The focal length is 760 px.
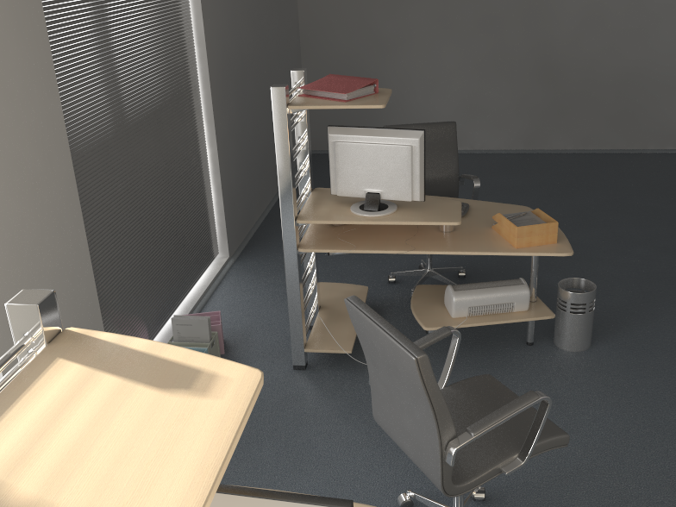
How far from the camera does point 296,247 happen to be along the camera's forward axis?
3969 mm

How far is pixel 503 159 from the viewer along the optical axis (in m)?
7.98

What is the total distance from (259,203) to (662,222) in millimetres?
3308

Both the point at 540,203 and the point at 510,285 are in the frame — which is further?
the point at 540,203

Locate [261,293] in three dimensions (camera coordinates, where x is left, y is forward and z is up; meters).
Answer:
(0.52, 5.21, -0.27)

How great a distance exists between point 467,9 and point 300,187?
13.9 feet

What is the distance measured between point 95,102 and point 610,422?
2.94 m

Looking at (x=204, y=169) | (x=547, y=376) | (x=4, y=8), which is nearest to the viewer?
(x=4, y=8)

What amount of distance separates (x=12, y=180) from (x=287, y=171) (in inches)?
52.2

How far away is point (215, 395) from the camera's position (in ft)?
4.47

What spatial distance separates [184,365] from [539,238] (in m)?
2.73

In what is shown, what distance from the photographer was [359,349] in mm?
4440

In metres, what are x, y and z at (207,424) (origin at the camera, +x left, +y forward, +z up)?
(0.22, 1.28, -0.29)

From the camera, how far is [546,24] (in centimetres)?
765

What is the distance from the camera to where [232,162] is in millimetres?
5754

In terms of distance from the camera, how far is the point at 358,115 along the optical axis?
830 cm

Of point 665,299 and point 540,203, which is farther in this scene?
point 540,203

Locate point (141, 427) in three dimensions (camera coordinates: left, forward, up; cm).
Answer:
(33, 128, -29)

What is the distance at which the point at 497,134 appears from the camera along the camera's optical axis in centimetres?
815

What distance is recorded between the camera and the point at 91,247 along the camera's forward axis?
3722 mm

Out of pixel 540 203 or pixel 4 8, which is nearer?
pixel 4 8

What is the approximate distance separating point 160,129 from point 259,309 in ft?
4.25

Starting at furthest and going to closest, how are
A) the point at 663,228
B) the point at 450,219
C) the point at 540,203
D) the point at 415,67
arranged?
the point at 415,67
the point at 540,203
the point at 663,228
the point at 450,219
